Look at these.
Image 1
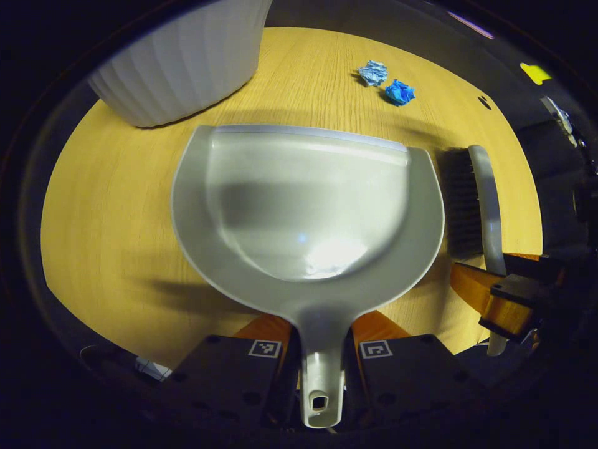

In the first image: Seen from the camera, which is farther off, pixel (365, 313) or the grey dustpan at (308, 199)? the grey dustpan at (308, 199)
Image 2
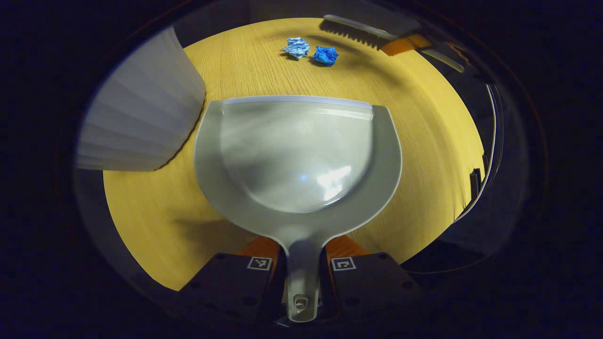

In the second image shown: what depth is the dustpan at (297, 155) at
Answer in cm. ~15.3 centimeters
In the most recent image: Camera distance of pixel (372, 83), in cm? ~18.3 centimeters
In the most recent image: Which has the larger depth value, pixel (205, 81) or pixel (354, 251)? pixel (205, 81)
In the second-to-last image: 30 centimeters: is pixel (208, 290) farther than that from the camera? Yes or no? no
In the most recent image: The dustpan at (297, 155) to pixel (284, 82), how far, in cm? ~12.3 centimeters
